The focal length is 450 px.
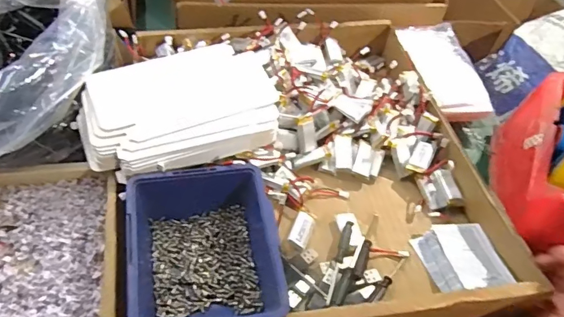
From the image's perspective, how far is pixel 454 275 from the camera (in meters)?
0.433

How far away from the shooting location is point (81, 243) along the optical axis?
1.311ft

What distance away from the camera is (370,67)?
0.600m

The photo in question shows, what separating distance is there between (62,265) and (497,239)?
0.403 m

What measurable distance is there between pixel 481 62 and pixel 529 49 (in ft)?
0.361

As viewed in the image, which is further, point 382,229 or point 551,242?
point 382,229

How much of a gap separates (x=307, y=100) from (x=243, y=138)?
0.111 meters

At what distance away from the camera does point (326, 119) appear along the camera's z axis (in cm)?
50.8

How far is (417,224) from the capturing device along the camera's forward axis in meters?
0.480

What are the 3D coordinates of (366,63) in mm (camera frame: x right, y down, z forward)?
(110, -129, 606)

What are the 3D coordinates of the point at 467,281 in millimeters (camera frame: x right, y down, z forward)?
(164, 109, 426)

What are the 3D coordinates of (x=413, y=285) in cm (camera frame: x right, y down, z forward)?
(12.1, 11.8, 44.2)

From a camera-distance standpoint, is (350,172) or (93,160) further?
(350,172)

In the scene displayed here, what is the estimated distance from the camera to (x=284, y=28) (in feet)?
1.810

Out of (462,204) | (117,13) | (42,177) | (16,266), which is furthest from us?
(117,13)

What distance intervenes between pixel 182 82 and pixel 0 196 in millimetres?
213

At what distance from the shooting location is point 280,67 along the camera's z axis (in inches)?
19.95

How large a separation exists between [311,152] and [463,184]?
0.161 metres

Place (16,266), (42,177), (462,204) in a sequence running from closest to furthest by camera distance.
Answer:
1. (16,266)
2. (42,177)
3. (462,204)

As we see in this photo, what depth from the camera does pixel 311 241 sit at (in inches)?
17.86

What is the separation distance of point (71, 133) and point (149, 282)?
16.7 cm

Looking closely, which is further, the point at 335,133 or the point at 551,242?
the point at 335,133

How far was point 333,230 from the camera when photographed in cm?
46.1
